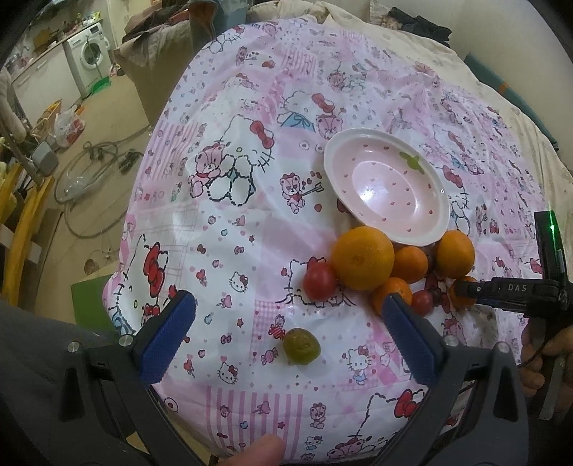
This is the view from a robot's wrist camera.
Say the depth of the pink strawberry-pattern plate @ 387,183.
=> 0.292 meters
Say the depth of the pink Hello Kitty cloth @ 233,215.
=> 0.219 meters
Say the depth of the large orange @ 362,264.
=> 0.187 meters
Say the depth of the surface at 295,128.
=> 0.296 meters
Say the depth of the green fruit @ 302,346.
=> 0.157 meters
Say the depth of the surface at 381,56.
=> 0.530 meters
